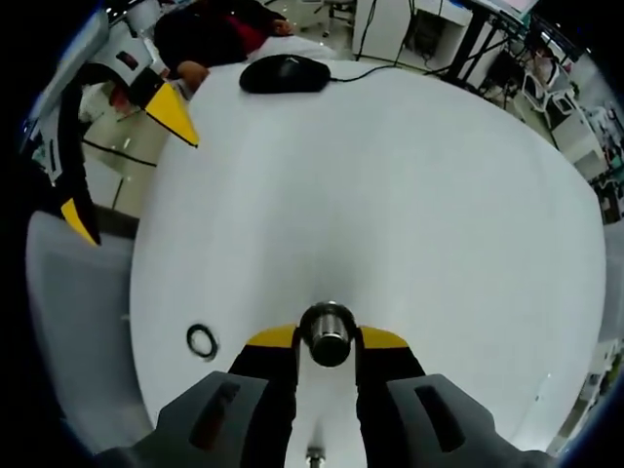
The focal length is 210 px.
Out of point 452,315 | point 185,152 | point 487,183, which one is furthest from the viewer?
point 185,152

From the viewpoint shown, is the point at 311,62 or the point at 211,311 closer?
the point at 211,311

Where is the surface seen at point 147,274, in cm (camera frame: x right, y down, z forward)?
(-18.1, 3.8, 16.0)

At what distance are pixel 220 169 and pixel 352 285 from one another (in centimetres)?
16.1

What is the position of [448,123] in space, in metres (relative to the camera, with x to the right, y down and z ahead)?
(0.153, -0.136, 0.181)

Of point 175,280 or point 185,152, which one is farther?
point 185,152

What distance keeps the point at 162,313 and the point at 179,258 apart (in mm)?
62

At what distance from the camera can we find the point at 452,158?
0.564ft

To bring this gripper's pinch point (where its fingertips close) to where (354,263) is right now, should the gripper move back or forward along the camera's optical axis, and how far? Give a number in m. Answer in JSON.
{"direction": "forward", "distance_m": 0.030}

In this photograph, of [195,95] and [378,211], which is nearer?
[378,211]

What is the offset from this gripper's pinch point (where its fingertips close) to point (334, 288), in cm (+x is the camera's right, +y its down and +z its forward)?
(0.8, -2.4, 2.7)

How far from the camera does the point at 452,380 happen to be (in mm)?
128

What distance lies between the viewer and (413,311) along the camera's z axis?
0.145 metres

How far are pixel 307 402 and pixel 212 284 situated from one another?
0.423 ft

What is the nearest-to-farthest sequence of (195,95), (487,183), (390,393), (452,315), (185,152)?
(390,393) < (452,315) < (487,183) < (185,152) < (195,95)

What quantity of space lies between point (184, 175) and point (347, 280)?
0.195m

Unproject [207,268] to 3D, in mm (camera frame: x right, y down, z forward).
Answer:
(-97, 26, 159)

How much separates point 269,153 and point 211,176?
63 mm

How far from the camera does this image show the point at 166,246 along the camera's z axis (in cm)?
16.5

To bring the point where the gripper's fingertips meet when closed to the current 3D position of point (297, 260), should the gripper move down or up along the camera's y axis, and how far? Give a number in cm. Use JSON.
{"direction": "up", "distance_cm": 4.4}

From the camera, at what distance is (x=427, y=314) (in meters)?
0.144

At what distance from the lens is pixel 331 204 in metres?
0.166

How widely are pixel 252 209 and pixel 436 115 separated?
22.9cm

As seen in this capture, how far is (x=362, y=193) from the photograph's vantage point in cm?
16.7

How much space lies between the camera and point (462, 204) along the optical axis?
6.38 inches

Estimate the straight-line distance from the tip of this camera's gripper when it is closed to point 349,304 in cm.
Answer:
3.2

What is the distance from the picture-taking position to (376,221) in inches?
6.36
